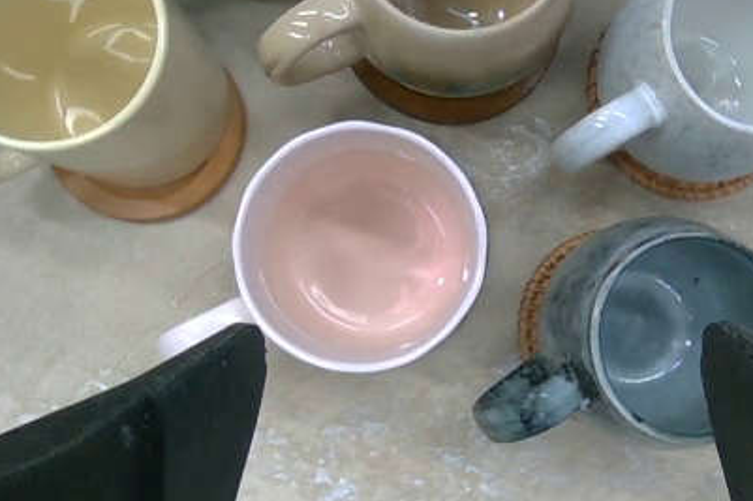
Do you know how far the fingertips are from the pink cup? Tell me briefly.

approx 20.3cm

Please report the distance between the fingertips and the rattan coaster @ (134, 205). Tell me briefly.

About 24.8cm from the rattan coaster @ (134, 205).

